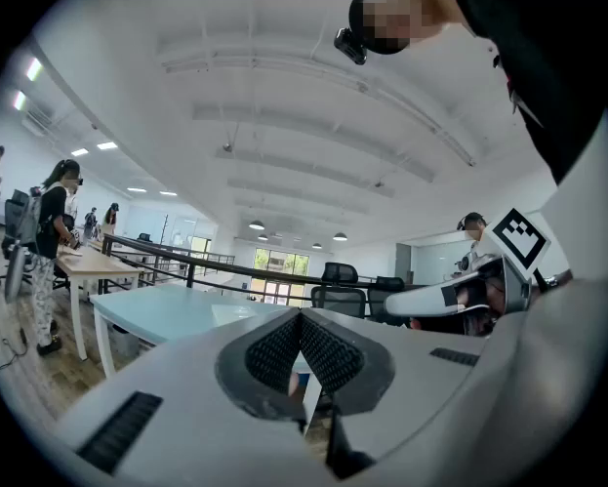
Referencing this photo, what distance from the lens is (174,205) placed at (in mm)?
4592

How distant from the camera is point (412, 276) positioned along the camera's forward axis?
11.794ft

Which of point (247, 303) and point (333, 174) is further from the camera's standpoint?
point (333, 174)

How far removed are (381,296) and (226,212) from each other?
19.596 ft

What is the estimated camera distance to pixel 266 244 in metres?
6.471

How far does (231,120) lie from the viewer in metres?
2.078

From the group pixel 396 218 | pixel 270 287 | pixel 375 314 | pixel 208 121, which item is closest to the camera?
pixel 375 314

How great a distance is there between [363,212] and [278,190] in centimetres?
347.3

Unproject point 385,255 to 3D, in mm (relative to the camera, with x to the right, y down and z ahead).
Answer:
(3040, 451, 5086)

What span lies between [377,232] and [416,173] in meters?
2.830

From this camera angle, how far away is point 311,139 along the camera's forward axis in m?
2.842

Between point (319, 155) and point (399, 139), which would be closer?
point (399, 139)

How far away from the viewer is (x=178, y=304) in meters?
0.717

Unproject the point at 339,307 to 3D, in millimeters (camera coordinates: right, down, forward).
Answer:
(285, 523, 1131)

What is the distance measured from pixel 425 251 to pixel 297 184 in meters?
5.368

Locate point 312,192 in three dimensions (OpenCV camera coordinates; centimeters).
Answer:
(32.5, -184.3, 514.5)

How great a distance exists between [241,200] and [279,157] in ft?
10.453

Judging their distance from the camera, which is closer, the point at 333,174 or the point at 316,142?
the point at 316,142

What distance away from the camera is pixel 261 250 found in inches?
251.67

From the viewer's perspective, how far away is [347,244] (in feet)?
22.649

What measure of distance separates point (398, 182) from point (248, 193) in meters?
5.286

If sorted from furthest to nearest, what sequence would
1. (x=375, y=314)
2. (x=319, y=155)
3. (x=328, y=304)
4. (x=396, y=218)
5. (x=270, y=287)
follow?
(x=270, y=287) → (x=396, y=218) → (x=319, y=155) → (x=375, y=314) → (x=328, y=304)

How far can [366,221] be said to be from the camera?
611.9 centimetres
